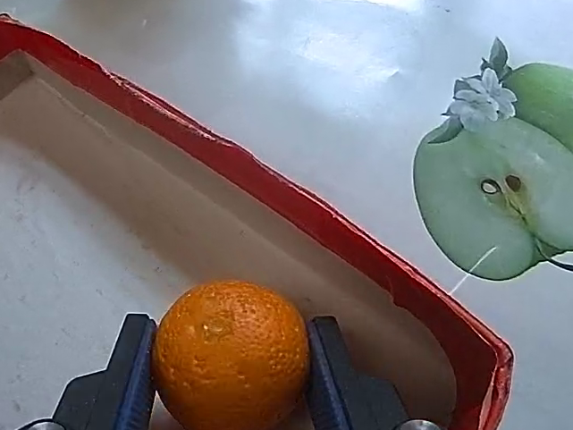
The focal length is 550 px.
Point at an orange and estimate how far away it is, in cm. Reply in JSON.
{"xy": [228, 354], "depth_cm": 10.1}
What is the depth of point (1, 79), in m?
0.202
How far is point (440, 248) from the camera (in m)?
0.142
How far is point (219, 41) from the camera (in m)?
0.204
